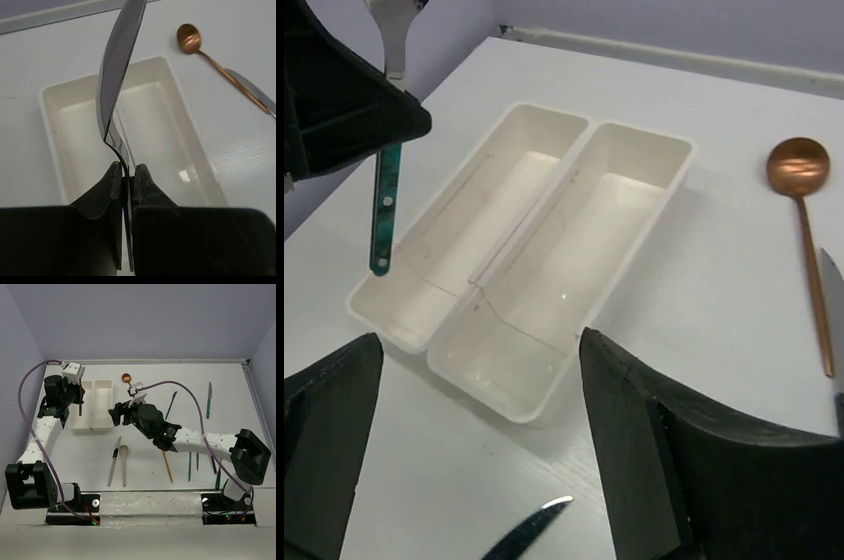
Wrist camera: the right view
The forward distance from the fingertips along the tool axis to the teal-handled utensil seen at <383, 204> is 13 cm.
Seen from the wrist camera, the teal-handled utensil seen at <383, 204> is offset from the fingertips by 6 cm left.
